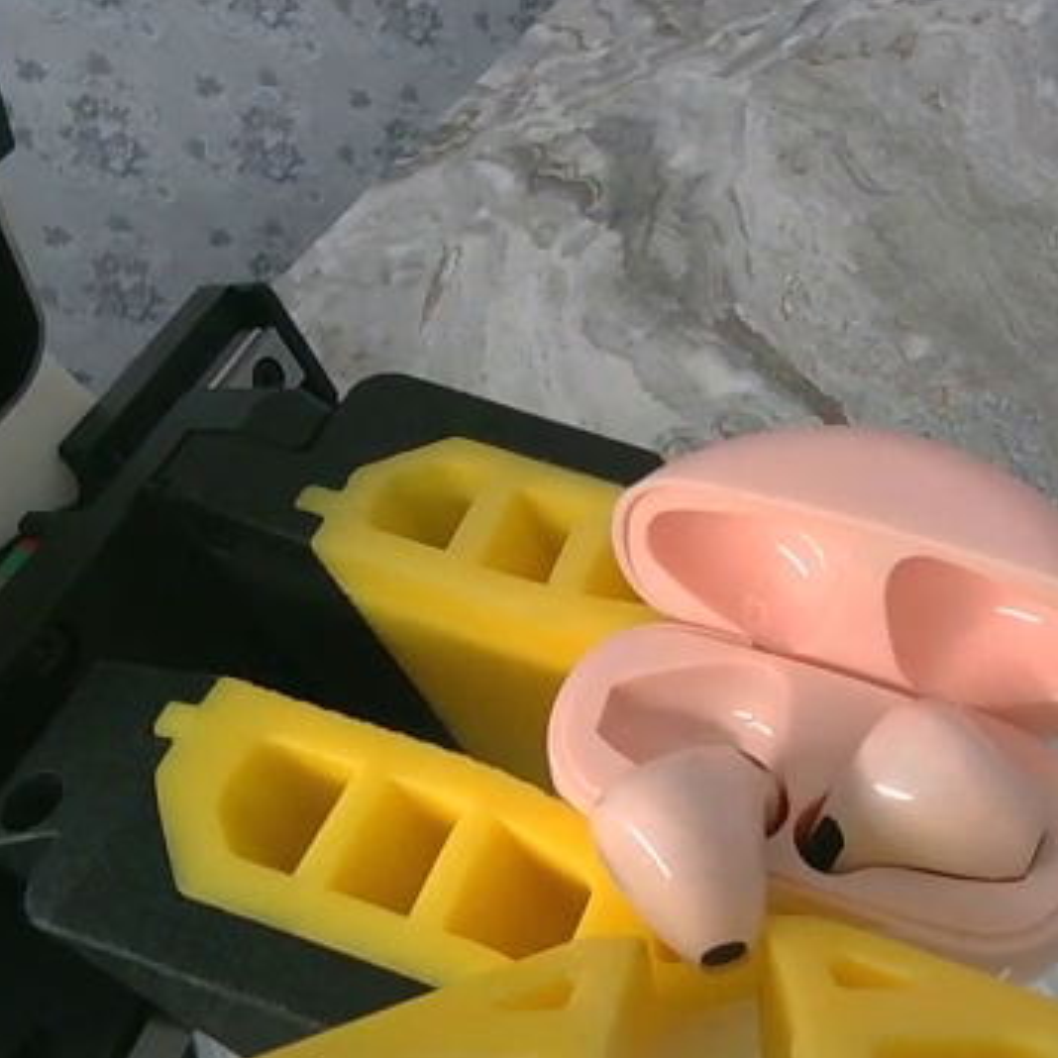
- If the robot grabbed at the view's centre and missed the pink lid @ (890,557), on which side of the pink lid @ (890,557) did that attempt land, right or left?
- Left.
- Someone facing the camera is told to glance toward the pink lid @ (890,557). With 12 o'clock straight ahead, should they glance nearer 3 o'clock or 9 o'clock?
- 9 o'clock.
